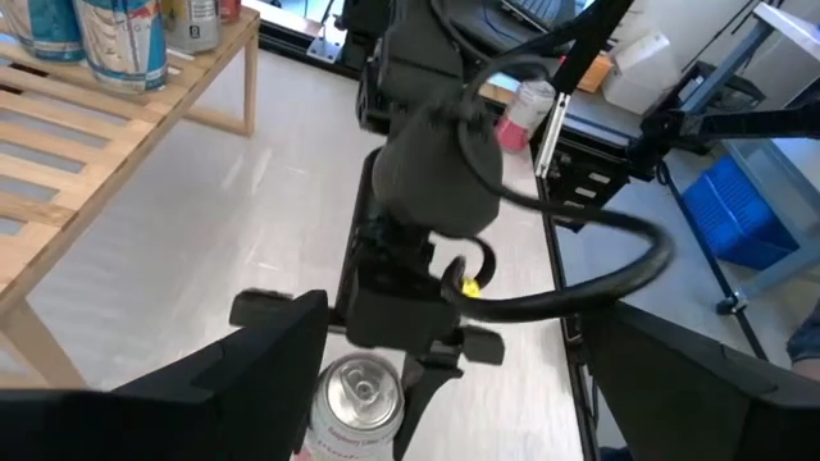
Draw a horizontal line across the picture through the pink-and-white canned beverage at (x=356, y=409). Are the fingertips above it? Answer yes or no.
Yes.
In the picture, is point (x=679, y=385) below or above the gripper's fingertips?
Below.
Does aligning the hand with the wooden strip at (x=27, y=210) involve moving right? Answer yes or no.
No.
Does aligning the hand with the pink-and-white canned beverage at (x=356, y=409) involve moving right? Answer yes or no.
No.
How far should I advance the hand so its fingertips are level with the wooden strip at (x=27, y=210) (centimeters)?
12.9 centimeters.
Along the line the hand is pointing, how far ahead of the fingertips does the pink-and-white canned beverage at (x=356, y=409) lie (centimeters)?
11.1 centimeters.
